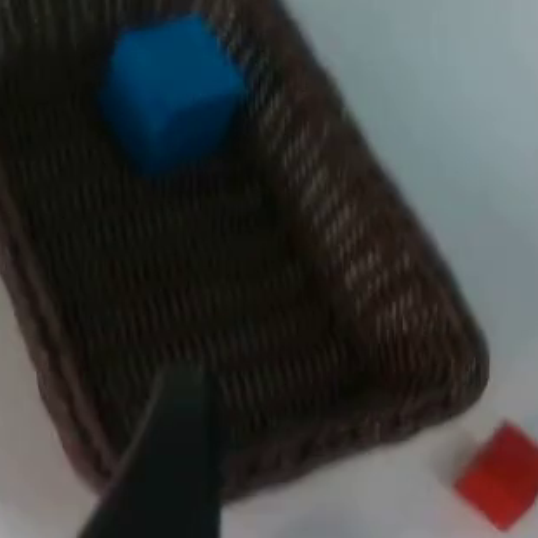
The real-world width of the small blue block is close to seven centimetres.
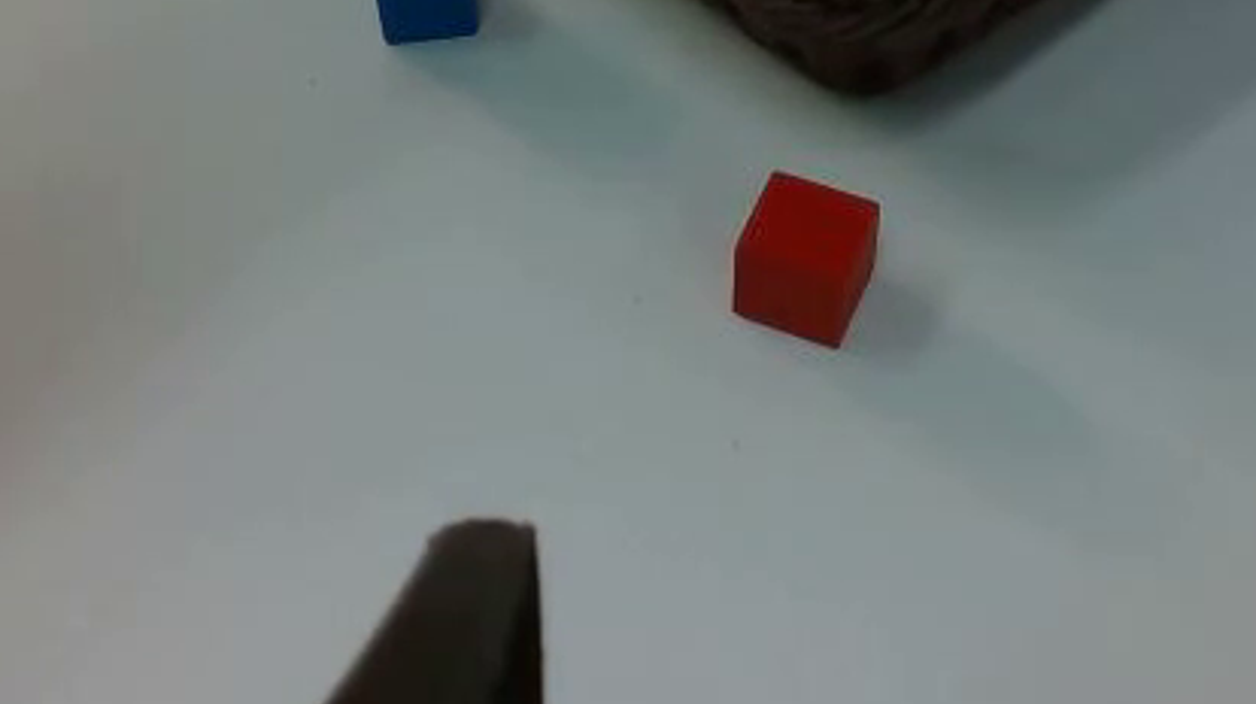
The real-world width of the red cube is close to three centimetres.
